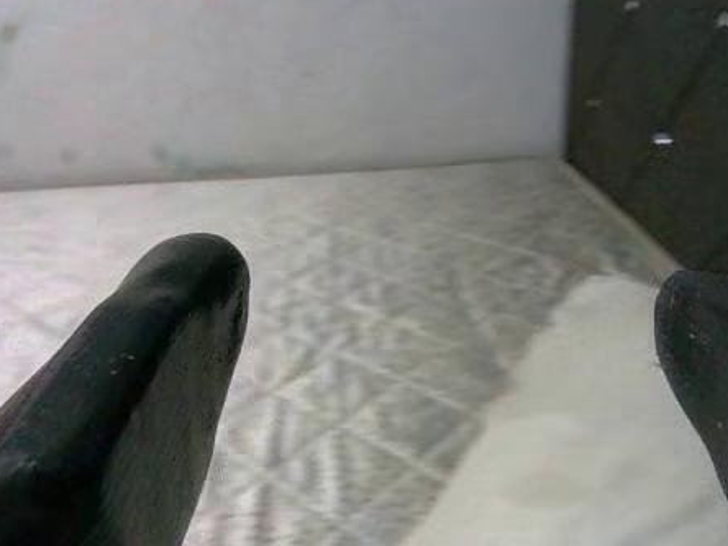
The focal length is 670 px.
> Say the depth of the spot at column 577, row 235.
It's roughly 102.1 centimeters from the lens.
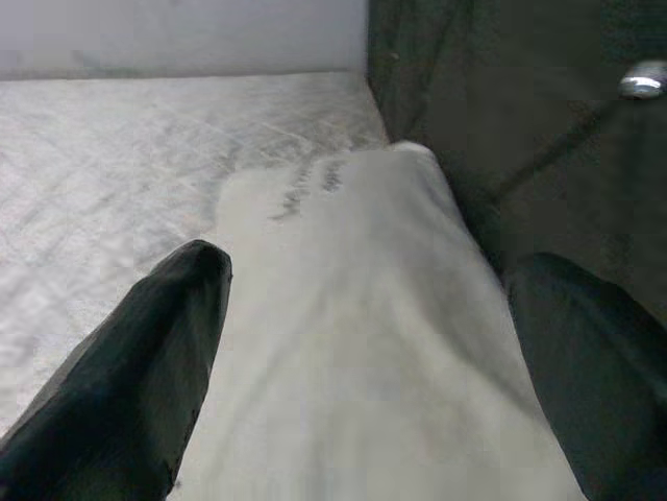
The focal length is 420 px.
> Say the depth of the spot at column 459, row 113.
It's roughly 46.5 centimeters from the lens.
